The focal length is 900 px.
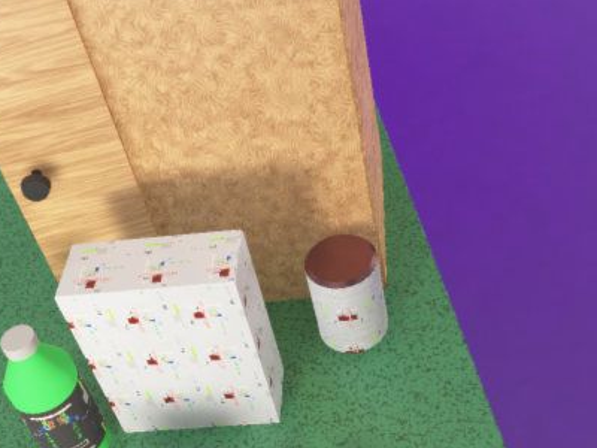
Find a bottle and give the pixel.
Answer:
(54,400)

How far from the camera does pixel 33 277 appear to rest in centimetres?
111.9

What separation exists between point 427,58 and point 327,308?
5.514ft

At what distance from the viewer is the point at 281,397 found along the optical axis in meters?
0.92

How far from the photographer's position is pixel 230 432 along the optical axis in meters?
0.91

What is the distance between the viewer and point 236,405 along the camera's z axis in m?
0.89

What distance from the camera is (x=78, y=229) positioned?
0.92 metres

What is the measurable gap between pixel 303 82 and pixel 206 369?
280 millimetres

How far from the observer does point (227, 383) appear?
861 millimetres

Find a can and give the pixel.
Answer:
[347,293]

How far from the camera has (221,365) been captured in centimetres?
84.2

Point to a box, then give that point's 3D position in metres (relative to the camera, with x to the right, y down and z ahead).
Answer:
[175,330], at (-0.109, 0.095, 0.810)

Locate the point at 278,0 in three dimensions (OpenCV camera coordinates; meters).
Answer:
(-0.017, -0.189, 0.756)

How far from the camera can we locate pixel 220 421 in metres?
0.91

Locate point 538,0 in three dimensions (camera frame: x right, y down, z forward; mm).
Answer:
(700, -652, 2580)
